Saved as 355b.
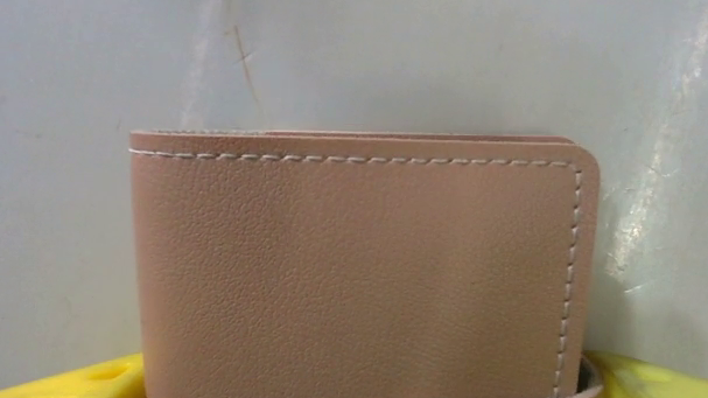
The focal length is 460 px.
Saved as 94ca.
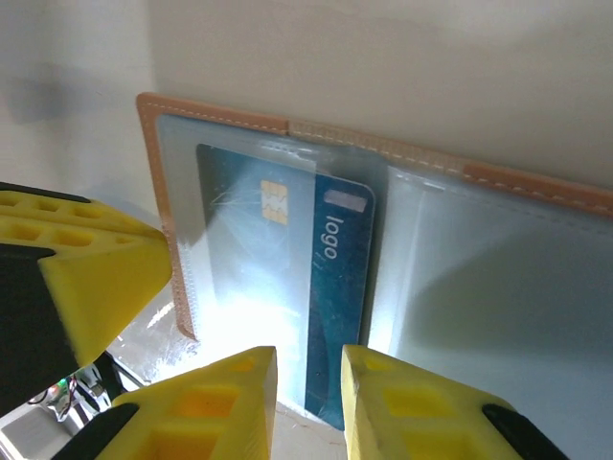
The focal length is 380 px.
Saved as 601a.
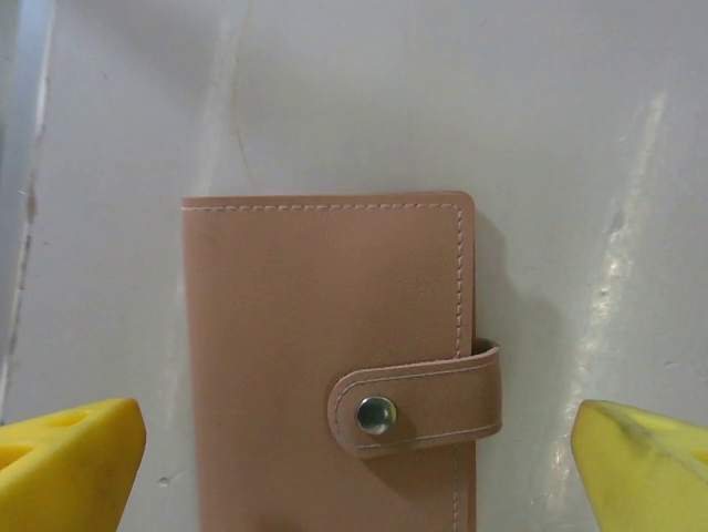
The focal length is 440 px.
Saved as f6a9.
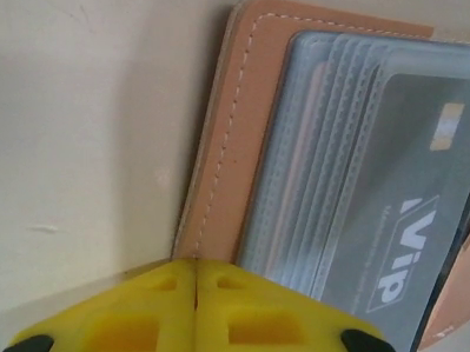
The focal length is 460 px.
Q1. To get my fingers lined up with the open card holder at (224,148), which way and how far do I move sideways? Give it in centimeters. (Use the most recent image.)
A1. 0.4 centimeters right

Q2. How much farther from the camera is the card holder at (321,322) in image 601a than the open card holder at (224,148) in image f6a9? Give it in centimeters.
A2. 2.3 centimeters

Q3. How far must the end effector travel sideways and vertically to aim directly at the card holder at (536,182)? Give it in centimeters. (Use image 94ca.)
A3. 4.1 centimeters right; 5.0 centimeters up

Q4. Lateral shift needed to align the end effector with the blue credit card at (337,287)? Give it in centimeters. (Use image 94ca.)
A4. 0.7 centimeters right

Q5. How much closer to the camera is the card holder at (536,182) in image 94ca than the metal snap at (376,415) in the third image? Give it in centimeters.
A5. 3.4 centimeters

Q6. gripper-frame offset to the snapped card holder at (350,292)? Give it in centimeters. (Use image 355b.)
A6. 0.4 centimeters left; 3.2 centimeters up; 1.5 centimeters back

